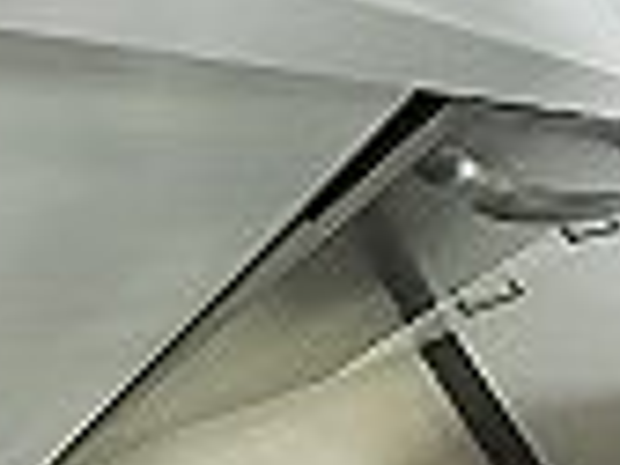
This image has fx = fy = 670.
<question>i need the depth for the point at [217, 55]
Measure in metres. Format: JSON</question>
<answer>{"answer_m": 0.23}</answer>
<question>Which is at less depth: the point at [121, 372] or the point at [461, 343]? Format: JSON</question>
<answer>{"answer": "point at [121, 372]"}</answer>
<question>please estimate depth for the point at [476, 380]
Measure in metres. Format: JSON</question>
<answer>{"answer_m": 1.60}</answer>
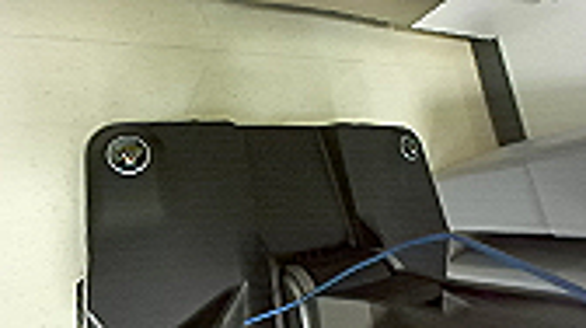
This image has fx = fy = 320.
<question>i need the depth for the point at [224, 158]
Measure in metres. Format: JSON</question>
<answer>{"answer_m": 0.50}</answer>
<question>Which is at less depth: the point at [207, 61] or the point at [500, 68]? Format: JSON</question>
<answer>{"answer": "point at [207, 61]"}</answer>
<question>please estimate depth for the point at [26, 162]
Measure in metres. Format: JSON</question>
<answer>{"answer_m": 0.62}</answer>
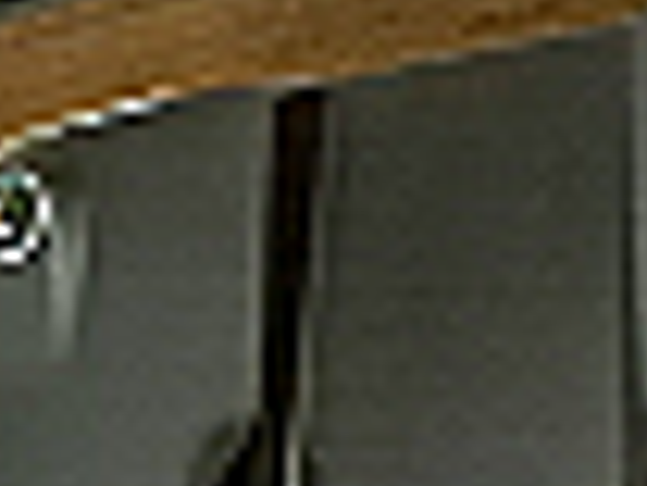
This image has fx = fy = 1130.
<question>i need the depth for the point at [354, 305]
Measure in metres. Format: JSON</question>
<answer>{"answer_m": 0.58}</answer>
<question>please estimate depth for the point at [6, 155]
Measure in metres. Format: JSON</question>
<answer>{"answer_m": 0.68}</answer>
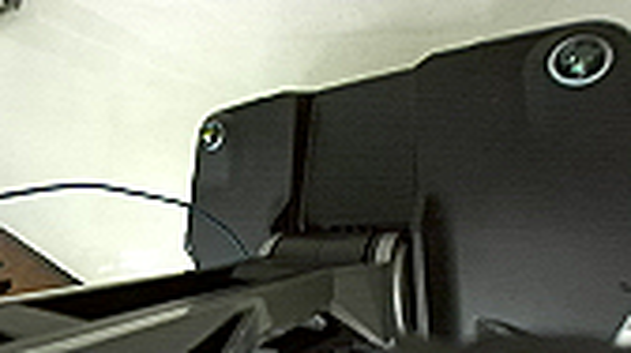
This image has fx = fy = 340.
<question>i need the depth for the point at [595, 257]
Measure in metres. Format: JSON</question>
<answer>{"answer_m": 0.34}</answer>
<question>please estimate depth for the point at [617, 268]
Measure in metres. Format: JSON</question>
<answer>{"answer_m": 0.34}</answer>
